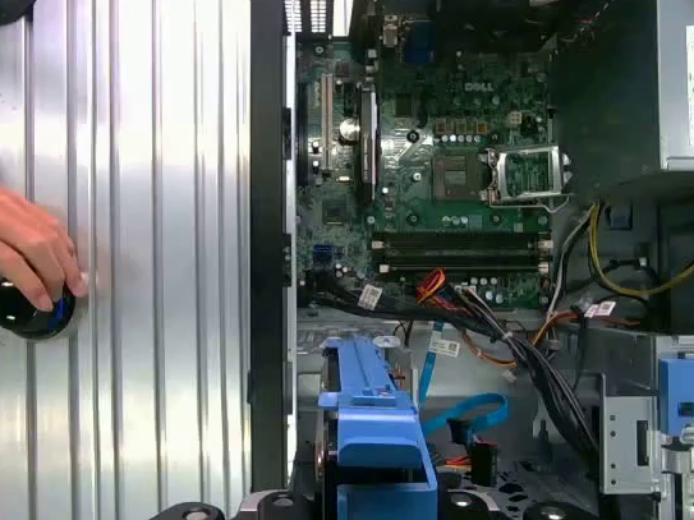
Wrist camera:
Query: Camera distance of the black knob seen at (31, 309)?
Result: The camera is 0.409 m from the black knob seen at (31, 309).
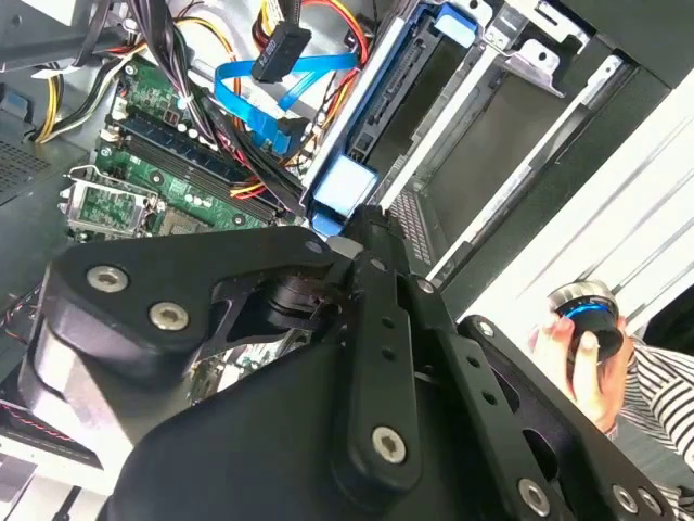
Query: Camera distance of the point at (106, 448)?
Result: The camera is 0.065 m from the point at (106, 448).
